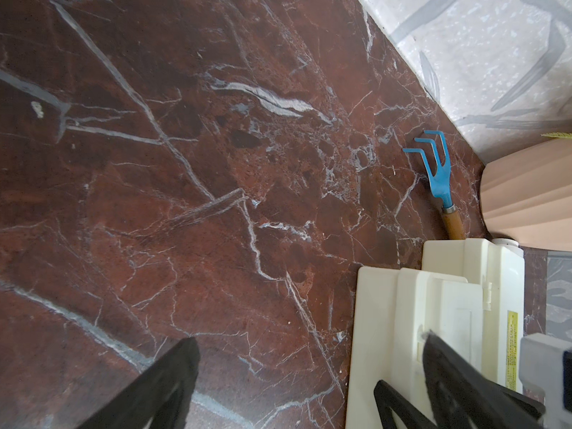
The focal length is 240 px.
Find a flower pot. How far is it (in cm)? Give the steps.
Location: (559, 192)
Edges: (566, 139), (566, 250)
Size in the image = 250 - 139 = 111 px
Physical size: about 16.3 cm
Distance = focal length * physical size / size in the image = 240 * 16.3 / 111 = 35.2 cm
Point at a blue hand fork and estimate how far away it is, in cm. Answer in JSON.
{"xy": [440, 179], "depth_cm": 34.5}
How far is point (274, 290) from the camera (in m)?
0.211
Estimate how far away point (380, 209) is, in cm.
29.9
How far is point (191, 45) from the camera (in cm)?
18.6
